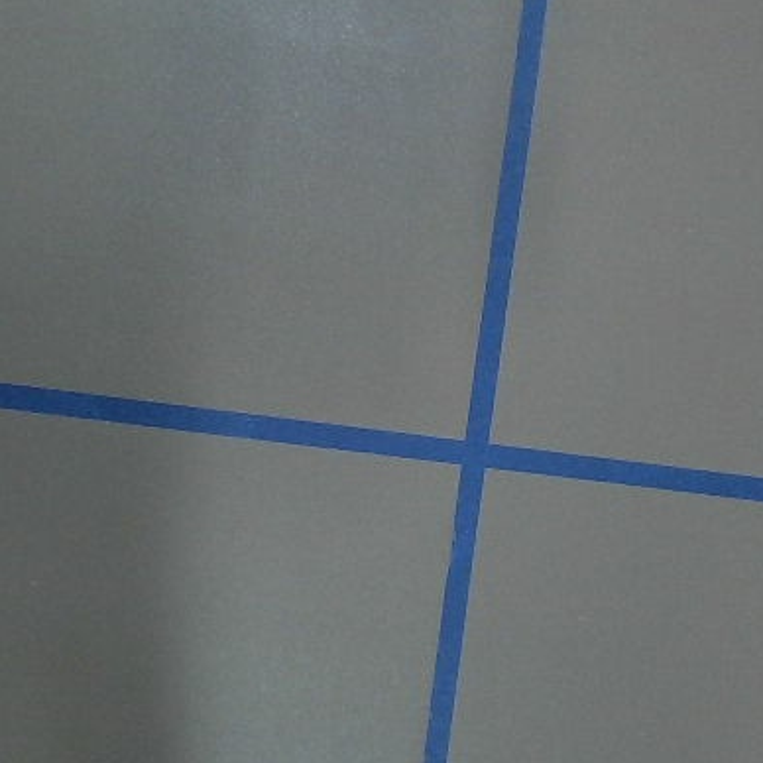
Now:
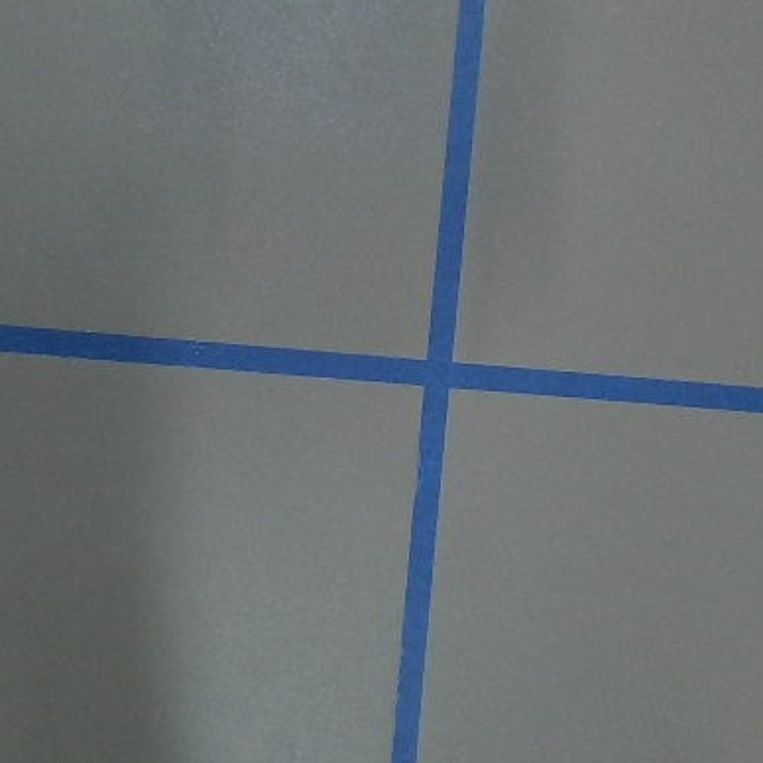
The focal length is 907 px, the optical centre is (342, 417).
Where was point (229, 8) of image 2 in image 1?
[297, 108]
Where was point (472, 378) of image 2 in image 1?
[508, 459]
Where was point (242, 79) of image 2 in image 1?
[307, 173]
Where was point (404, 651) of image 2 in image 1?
[431, 714]
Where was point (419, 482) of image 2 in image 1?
[453, 554]
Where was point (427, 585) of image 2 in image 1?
[456, 652]
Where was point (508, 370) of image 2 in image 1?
[541, 453]
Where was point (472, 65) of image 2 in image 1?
[520, 169]
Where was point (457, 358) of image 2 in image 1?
[493, 441]
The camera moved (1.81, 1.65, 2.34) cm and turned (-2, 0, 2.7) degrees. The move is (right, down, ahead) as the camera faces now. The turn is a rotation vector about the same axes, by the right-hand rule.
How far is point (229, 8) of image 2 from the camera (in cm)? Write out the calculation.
Same point in image 1: (297, 108)
Lens distortion: small
With the camera's turn undone = (297, 108) rotated by (2, 0, -2.7) degrees = (281, 75)
Parallax in y = 75 - 8 = 67 px
Pixels from centre = 75 - 417 = -342 px
Depth = (focal length · move down - pixels from centre · move ahead) / parallax = (907 · 1.65 - (-342) · 2.34) / 67 = (1496.55 - (-800.28)) / 67 = 2296.83 / 67 = 34.3 cm
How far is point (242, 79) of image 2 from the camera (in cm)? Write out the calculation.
Same point in image 1: (307, 173)
Lens distortion: small
With the camera's turn undone = (307, 173) rotated by (2, 0, -2.7) degrees = (294, 141)
Parallax in y = 141 - 79 = 62 px
Pixels from centre = 141 - 417 = -276 px
Depth = (focal length · move down - pixels from centre · move ahead) / parallax = (907 · 1.65 - (-276) · 2.34) / 62 = (1496.55 - (-645.84)) / 62 = 2142.39 / 62 = 34.6 cm
